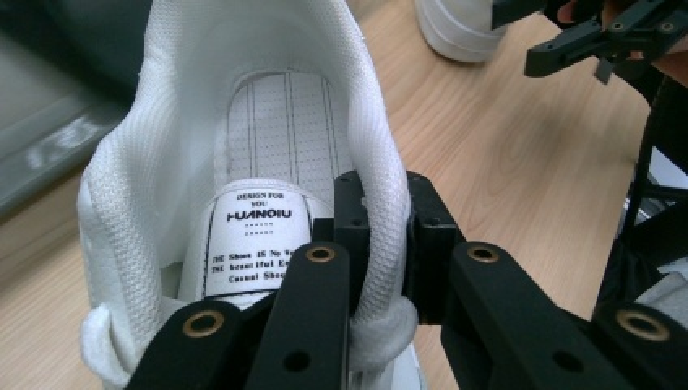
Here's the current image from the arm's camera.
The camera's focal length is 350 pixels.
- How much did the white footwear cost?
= I can't tell its price from the photo.
- What's the camera depth reading for the printed tongue label at pixel (255, 236)? Answer in centimeters.
= 11.4
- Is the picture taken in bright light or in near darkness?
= Fairly bright light
- How far back from the lens is the spot at pixel (382, 244)? Answer in centimeters.
= 8.2
- Tell me the distance from the camera to the surface at (197, 254). Answer in centimeters.
= 11.4
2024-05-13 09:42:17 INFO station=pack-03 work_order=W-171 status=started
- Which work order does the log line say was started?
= W-171
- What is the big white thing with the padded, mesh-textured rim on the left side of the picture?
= It is a white shoe, seen from above looking into its opening.
